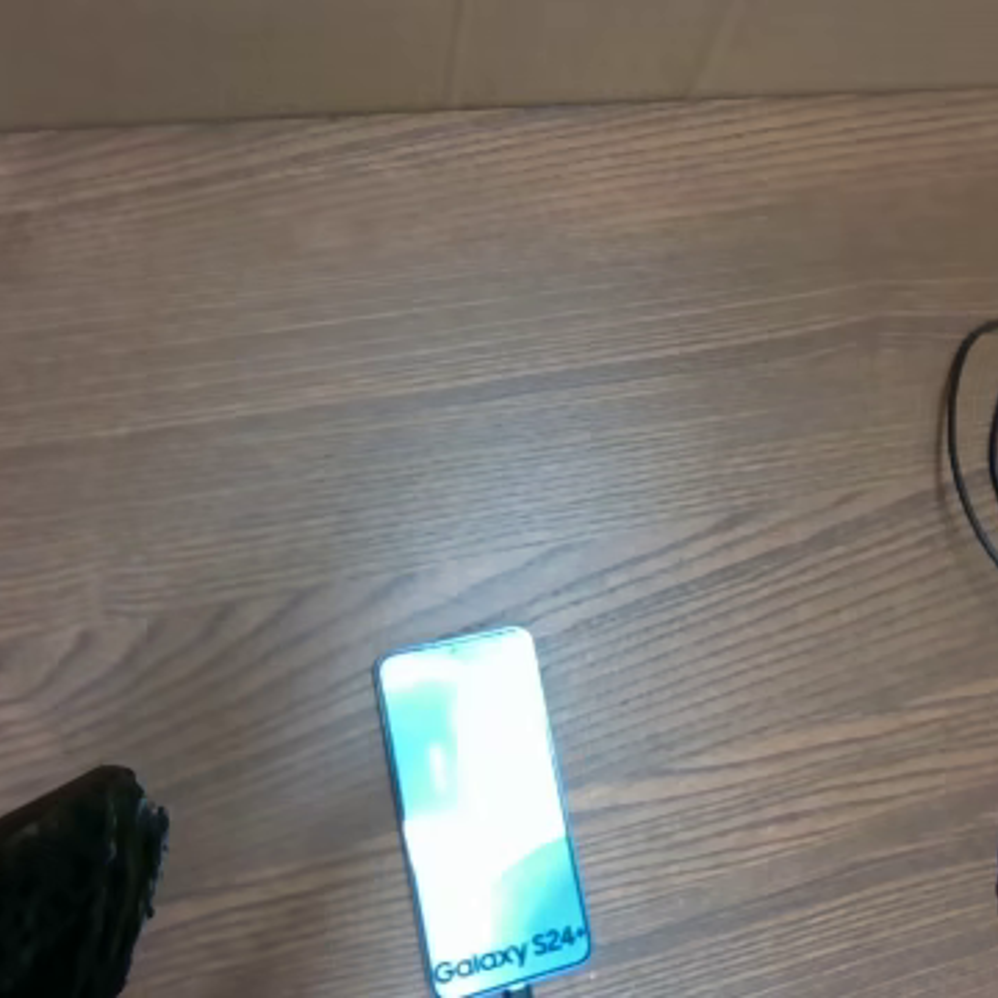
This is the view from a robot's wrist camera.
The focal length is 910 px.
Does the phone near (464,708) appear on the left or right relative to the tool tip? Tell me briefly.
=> The phone near (464,708)? left.
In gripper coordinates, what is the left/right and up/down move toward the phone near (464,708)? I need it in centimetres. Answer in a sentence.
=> It's 6.1 centimeters to the left and 20.6 centimeters down in the gripper's frame.
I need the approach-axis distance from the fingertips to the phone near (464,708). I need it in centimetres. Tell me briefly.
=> I'd say 27.2 centimeters.
